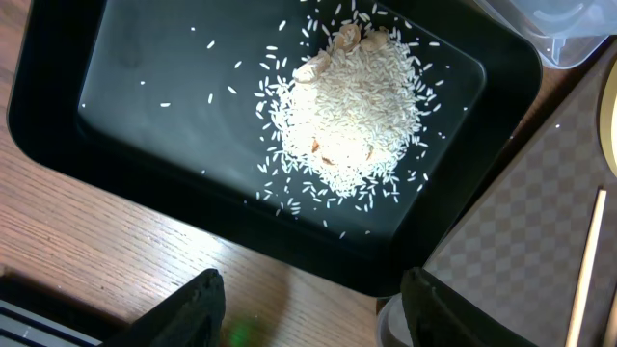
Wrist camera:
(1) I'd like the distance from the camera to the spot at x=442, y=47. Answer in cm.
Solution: 21.0 cm
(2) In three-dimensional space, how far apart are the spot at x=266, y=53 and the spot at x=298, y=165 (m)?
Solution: 0.079 m
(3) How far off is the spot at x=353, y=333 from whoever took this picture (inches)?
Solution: 11.1 in
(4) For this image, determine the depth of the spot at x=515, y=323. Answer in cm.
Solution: 28.2 cm
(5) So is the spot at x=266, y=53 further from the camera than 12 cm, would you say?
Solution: Yes
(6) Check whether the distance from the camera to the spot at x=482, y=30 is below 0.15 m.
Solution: No
